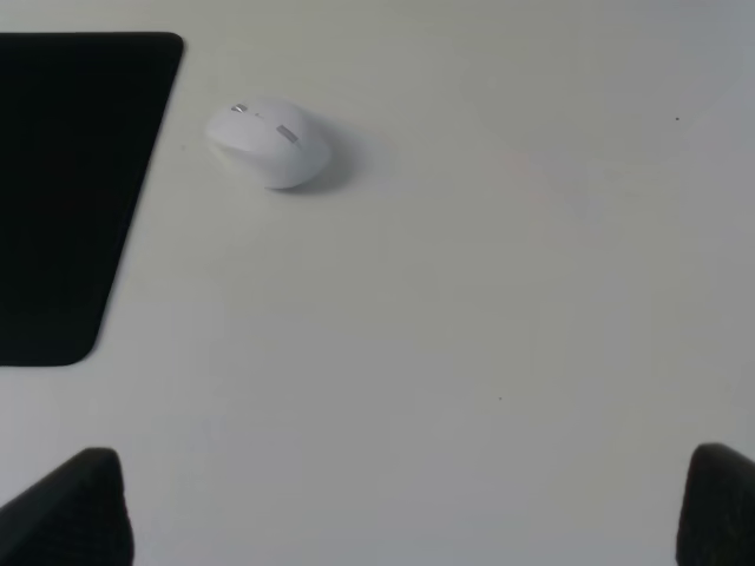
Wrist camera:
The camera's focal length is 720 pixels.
the mouse left/right of gripper	left
the mouse forward distance from tips along the approach axis	387 mm
